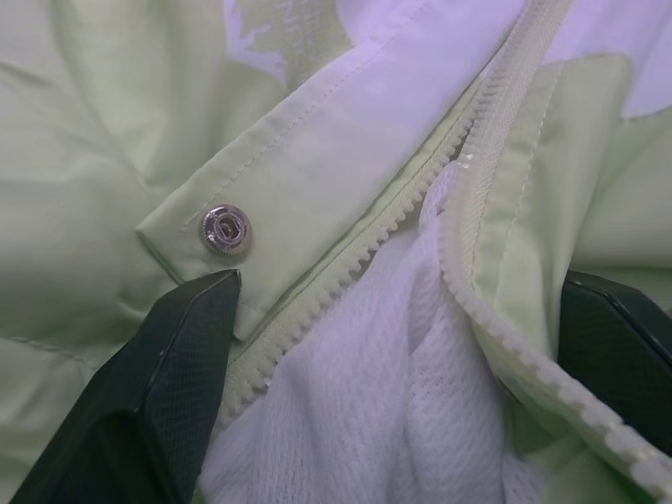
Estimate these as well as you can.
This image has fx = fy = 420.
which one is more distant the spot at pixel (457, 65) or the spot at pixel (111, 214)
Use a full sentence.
Between the spot at pixel (457, 65) and the spot at pixel (111, 214), the greater distance from the camera belongs to the spot at pixel (457, 65).
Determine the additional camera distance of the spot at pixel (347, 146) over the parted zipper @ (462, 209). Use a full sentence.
In this image, the spot at pixel (347, 146) is behind the parted zipper @ (462, 209) by roughly 2.2 cm.
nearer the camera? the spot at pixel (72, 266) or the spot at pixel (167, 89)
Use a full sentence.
Of the spot at pixel (72, 266) and the spot at pixel (167, 89), nearest the camera position is the spot at pixel (72, 266).
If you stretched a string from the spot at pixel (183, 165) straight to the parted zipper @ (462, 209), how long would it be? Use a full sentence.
The real-world distance between the spot at pixel (183, 165) and the parted zipper @ (462, 209) is approximately 6.7 cm.
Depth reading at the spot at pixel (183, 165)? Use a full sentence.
The distance between the lens and the spot at pixel (183, 165) is 10.2 cm.
